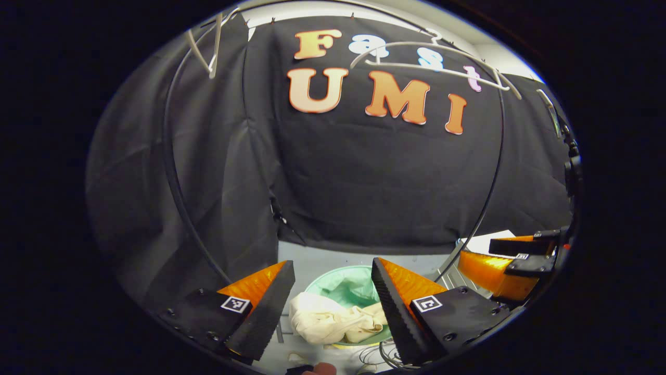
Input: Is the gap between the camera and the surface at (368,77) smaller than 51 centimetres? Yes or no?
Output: no
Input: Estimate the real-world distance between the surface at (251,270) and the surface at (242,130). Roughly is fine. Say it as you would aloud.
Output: eighty-five centimetres
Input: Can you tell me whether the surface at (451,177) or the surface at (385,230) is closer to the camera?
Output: the surface at (451,177)
